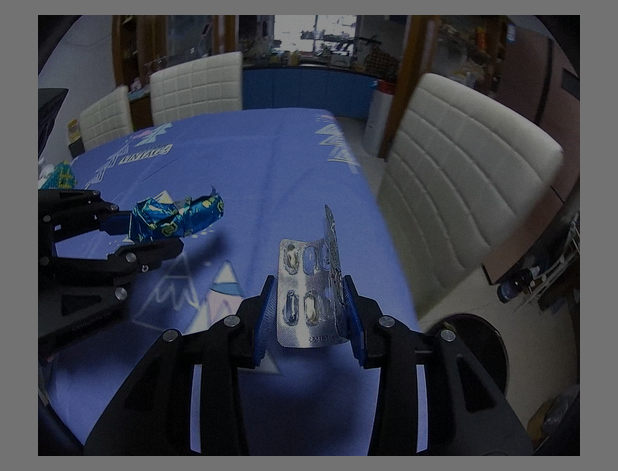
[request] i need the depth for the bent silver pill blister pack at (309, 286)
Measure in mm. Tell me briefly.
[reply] I'd say 121 mm.
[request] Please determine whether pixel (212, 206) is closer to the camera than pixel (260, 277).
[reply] Yes
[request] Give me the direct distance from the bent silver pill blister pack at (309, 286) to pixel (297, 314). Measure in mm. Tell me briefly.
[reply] Approximately 18 mm.
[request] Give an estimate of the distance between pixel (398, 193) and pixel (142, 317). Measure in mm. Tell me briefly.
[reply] approx 558 mm
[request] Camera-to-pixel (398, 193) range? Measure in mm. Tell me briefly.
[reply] Roughly 497 mm.
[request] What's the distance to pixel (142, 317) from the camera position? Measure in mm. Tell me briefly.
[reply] 139 mm from the camera.
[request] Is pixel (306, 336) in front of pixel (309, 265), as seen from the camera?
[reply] Yes
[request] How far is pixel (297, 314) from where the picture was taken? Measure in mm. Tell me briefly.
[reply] Estimated at 111 mm.
